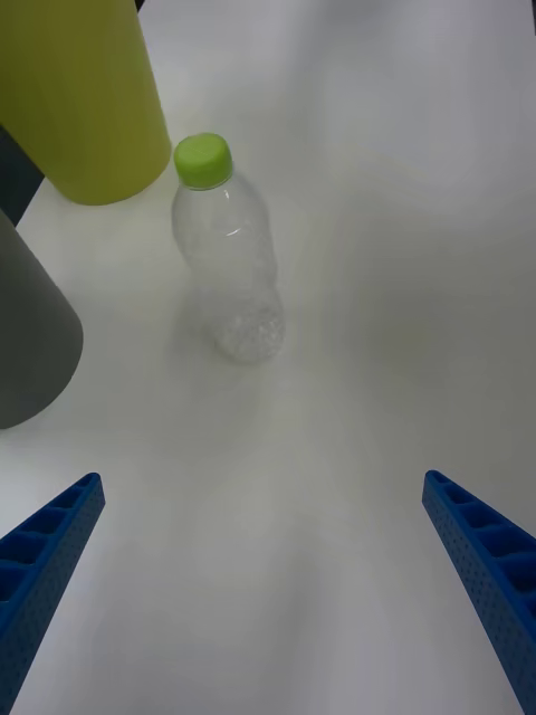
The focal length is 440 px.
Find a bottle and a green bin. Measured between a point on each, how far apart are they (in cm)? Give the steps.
Bottle: at (230, 268), depth: about 28.7 cm
Green bin: at (78, 102), depth: about 41.4 cm
Difference in the image plane: about 24.2 cm
Depth difference = 41.4 - 28.7 = 12.7 cm
Total distance = sqrt(difference in the image plane^2 + depth difference^2) = sqrt(24.2^2 + 12.7^2) = 27.3 cm
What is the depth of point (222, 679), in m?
0.304
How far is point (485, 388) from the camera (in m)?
0.373
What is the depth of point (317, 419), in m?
0.377
